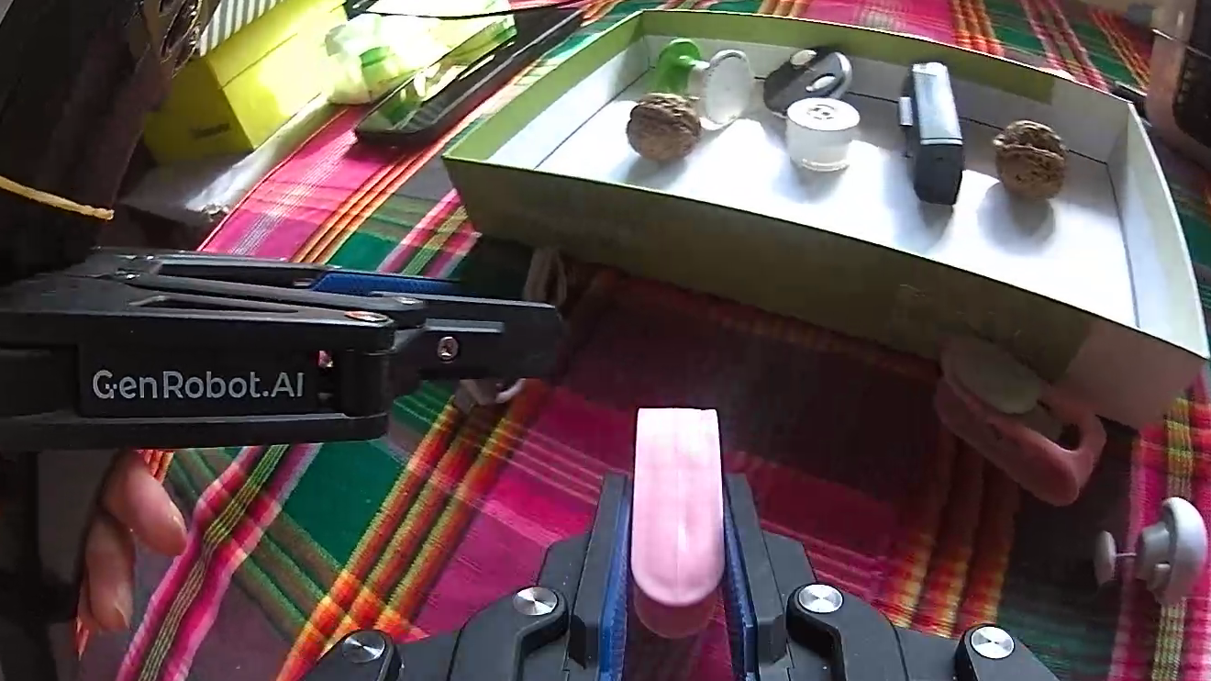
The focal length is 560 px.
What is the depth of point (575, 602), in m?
0.077
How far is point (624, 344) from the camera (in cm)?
16.3
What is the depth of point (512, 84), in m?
0.290
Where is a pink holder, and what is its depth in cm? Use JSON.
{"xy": [680, 461], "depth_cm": 11.0}
